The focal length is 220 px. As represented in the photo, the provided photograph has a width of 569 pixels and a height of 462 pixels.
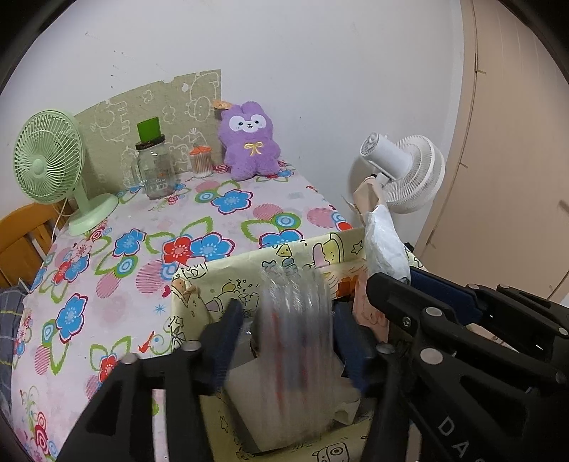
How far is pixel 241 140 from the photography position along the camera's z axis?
0.450m

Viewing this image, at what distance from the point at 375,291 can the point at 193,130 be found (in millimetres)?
592

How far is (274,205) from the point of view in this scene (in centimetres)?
40.1

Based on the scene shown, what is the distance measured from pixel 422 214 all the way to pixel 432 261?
11.41 inches

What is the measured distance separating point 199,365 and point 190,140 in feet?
1.961

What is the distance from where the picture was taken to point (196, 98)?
434mm

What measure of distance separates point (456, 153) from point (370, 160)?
63.9 centimetres

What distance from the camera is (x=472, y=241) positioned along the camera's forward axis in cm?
79.0

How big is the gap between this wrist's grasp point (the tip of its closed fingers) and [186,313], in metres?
0.071

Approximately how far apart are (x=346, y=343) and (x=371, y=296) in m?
0.033

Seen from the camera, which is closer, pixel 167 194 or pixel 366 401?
pixel 366 401

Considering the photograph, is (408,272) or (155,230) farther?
(155,230)

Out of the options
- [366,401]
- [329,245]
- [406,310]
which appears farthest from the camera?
[329,245]

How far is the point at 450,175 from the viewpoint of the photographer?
2.768 ft

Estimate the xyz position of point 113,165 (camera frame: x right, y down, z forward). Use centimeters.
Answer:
(-49.1, -23.5, 44.3)

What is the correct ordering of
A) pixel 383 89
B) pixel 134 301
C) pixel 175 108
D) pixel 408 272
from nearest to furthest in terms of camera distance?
pixel 408 272, pixel 134 301, pixel 175 108, pixel 383 89

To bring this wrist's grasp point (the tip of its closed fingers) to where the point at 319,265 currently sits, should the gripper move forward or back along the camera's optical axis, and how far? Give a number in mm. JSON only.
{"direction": "forward", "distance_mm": 61}

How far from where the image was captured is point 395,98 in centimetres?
60.0

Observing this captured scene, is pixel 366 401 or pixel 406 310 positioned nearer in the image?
pixel 406 310

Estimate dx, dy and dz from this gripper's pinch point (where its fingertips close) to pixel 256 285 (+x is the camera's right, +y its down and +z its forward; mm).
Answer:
(-25, -4, 48)

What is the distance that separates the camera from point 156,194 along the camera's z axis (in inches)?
16.71

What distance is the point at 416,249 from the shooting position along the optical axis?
121.2 cm

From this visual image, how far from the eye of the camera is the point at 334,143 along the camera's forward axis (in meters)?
0.663

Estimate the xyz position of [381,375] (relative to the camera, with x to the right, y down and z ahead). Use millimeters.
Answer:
(34, 46, 64)

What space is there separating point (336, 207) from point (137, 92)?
2.623 feet

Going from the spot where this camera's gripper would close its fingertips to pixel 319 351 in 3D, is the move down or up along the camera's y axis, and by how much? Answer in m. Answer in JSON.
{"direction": "down", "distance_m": 0.023}

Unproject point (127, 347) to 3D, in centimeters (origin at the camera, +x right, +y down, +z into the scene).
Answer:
(-18.7, 11.7, 18.7)
